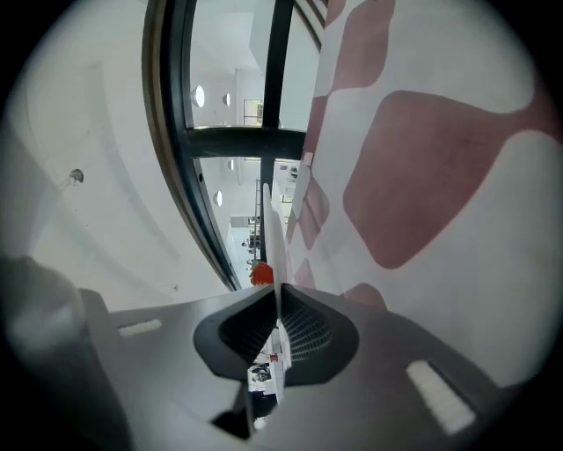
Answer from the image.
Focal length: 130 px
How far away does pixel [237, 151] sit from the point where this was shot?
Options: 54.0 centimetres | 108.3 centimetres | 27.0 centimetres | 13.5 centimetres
27.0 centimetres
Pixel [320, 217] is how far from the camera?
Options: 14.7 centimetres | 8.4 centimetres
14.7 centimetres
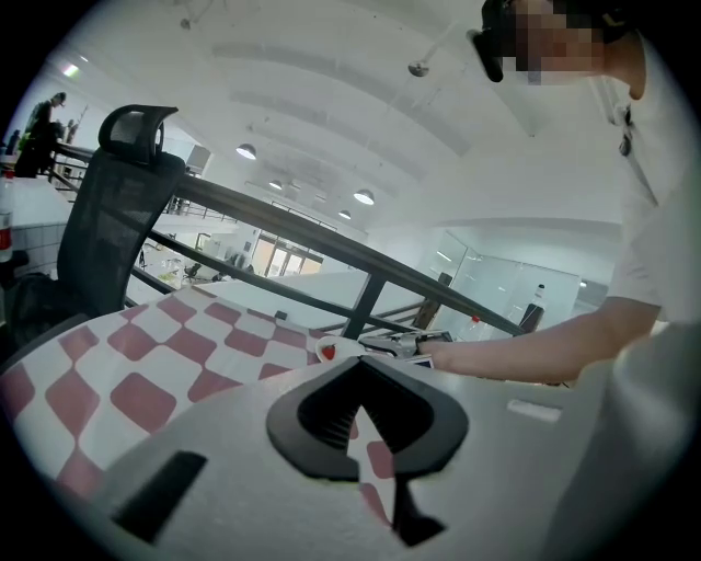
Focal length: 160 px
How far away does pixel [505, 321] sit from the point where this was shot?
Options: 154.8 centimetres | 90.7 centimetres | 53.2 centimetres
90.7 centimetres
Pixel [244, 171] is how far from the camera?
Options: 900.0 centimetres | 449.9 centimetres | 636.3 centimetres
449.9 centimetres
